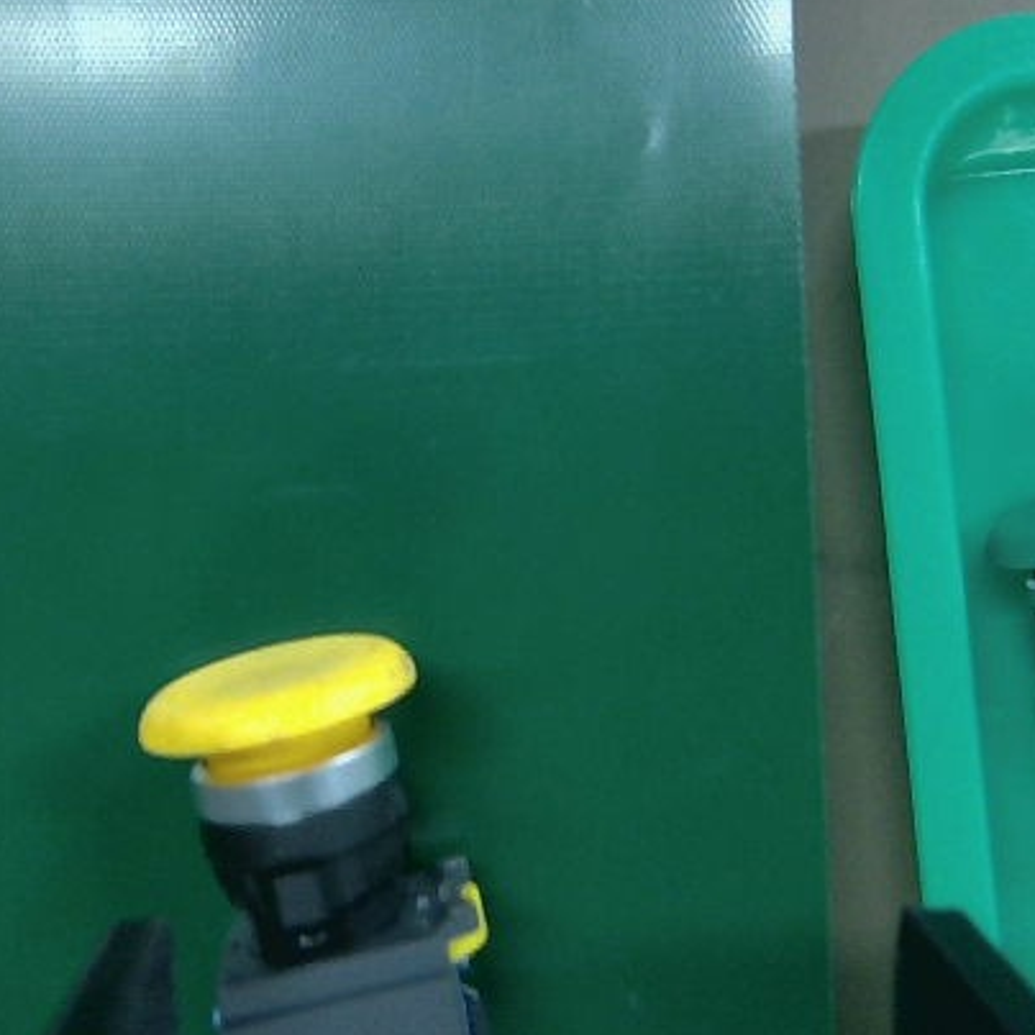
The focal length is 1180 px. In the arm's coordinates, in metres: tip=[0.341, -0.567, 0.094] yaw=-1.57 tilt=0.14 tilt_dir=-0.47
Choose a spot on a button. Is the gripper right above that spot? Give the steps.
Button: at (288, 757)
Spot straight below the gripper: (512, 901)
Error right in the image ≈ -0.032 m
Error up in the image ≈ 0.027 m
Image right, in the arm's axes = (cos(yaw), sin(yaw)) = (cos(-1.57), sin(-1.57)) = (0.001, -1.000)
Image up, in the arm's axes = (-sin(yaw), cos(yaw)) = (1.000, 0.001)
Move = error right × image right + error up × image up = -0.032 × (0.001, -1.000) + 0.027 × (1.000, 0.001) = (0.027, 0.032) m
Goal = tip + move = (0.341, -0.567) + (0.027, 0.032) = (0.368, -0.535) m
Distance to move = √(0.027² + 0.032²) = 0.042 m
Lined up (within 0.02 m)? 0.042 ≥ 0.02, so no
